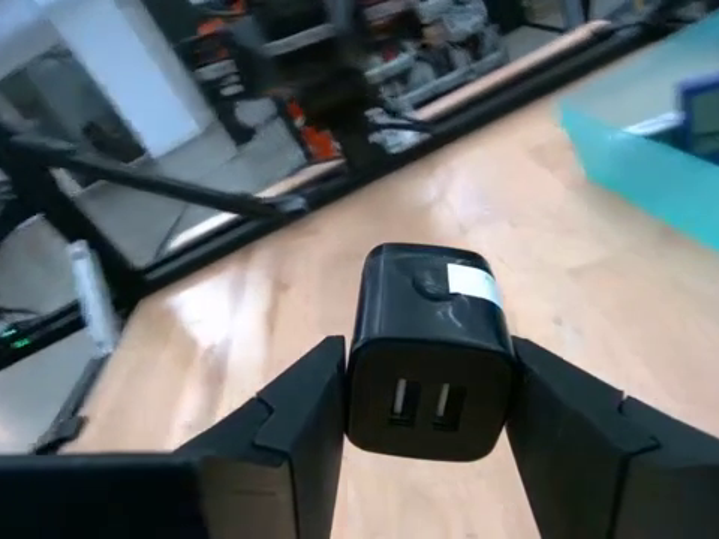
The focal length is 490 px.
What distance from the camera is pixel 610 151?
1.098 ft

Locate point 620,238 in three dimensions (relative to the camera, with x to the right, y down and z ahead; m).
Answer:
(0.176, -0.021, 0.322)

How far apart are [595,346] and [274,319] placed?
28.1 centimetres

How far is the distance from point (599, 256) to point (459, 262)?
246mm

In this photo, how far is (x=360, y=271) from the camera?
0.449 m

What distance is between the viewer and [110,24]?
4.195 metres

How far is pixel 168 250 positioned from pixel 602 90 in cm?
57.8

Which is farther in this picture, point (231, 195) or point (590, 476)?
point (231, 195)

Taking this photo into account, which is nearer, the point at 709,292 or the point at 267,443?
the point at 267,443

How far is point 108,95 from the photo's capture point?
14.435 feet

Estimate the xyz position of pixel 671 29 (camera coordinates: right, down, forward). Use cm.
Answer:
(34.5, -26.5, 52.7)

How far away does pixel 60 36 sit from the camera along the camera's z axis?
416.2 centimetres

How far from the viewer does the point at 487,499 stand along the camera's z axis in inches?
9.01

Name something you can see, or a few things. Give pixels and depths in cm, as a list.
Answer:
- black charging adapter (427, 352): 9.2 cm

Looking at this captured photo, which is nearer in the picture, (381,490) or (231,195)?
(381,490)

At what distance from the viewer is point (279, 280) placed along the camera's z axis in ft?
1.680

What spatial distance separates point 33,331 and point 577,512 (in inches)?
32.10

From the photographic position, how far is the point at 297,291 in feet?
1.565
